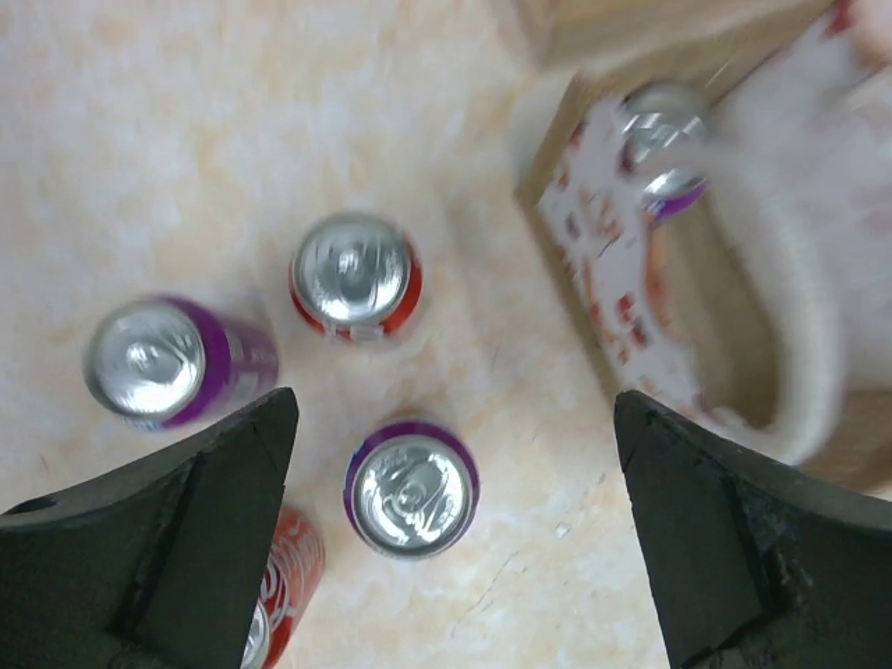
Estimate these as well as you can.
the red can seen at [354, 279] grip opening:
61 mm
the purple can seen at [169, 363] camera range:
242 mm
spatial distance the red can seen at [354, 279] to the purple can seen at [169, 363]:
91 mm
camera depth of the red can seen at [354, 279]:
249 mm
